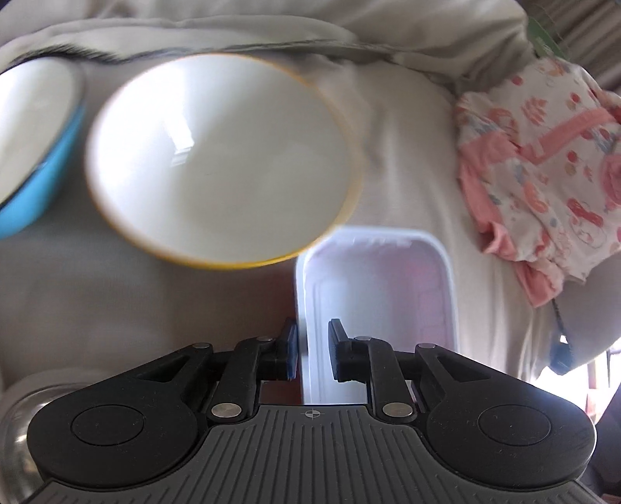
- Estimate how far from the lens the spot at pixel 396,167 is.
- Approximately 273 mm
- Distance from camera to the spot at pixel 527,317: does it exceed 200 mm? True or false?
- True
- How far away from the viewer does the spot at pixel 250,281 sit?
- Approximately 184 mm
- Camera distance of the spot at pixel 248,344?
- Approximately 95 mm
